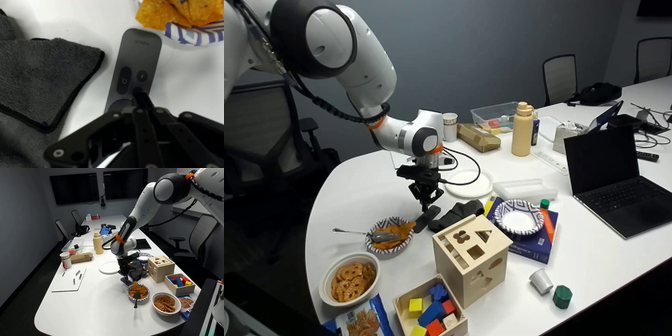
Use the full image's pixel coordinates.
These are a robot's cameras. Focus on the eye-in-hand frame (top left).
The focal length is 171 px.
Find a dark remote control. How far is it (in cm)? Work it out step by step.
Position in the image: (139, 53)
Opposite edges: (114, 69), (153, 79)
Span in the image = √((153 - 114)² + (79 - 69)²) = 40 px
Physical span ≈ 4.7 cm
Distance = focal length · physical span / span in the image = 171 · 4.7 / 40 = 20.1 cm
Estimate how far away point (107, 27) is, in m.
0.194
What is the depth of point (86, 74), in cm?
16.9
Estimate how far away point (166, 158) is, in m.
0.084
